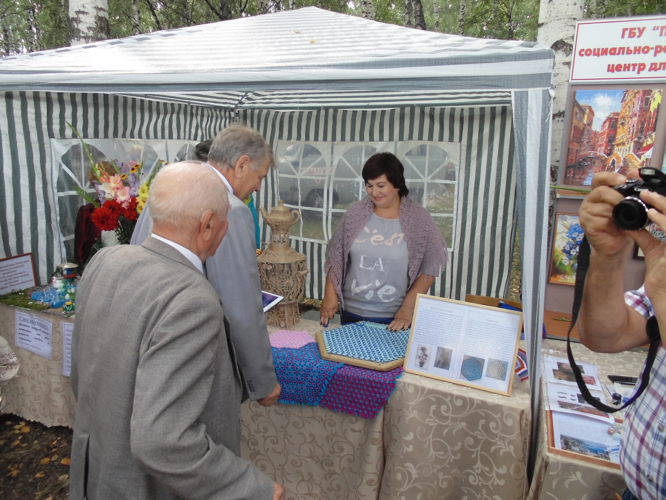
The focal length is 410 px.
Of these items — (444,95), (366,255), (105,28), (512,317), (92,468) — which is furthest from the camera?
(105,28)

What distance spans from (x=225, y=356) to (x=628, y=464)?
3.70 feet

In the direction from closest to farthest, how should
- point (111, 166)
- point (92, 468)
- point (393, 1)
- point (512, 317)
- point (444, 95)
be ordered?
1. point (92, 468)
2. point (512, 317)
3. point (111, 166)
4. point (444, 95)
5. point (393, 1)

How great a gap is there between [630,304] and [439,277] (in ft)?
10.4

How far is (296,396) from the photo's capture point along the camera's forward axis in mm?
1923

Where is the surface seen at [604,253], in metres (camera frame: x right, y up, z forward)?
(0.72, -0.01, 1.09)

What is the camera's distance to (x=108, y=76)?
203cm

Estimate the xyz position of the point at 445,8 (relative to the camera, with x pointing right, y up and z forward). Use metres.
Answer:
(5.02, 10.73, 18.22)

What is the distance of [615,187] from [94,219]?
268 cm

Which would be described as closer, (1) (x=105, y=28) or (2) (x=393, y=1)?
(1) (x=105, y=28)

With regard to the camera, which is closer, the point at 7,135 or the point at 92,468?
the point at 92,468

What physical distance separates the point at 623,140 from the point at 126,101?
446cm

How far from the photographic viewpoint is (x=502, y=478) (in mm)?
1718

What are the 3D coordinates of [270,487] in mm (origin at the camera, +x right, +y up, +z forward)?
(-167, -631, 1087)

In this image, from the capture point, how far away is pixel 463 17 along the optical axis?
14.3 metres

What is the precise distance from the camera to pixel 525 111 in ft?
5.11

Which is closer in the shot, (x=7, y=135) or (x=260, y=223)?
(x=7, y=135)

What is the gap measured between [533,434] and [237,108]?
14.8 feet

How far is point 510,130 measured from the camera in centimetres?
386

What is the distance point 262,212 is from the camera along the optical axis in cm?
222

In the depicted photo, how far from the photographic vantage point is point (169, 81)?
6.39 ft

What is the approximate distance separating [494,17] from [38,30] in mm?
17096

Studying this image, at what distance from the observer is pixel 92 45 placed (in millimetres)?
2559
